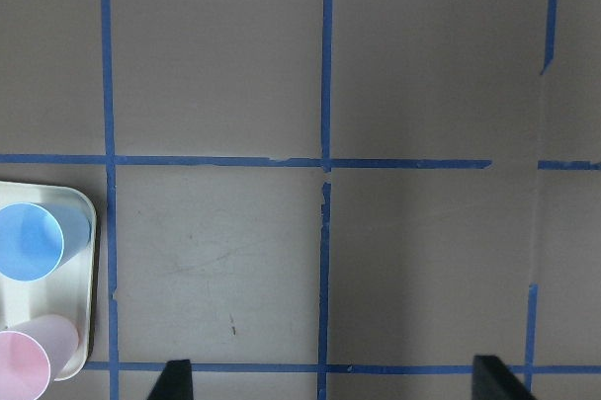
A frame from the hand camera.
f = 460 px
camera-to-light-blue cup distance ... 48.9cm
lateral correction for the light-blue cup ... left
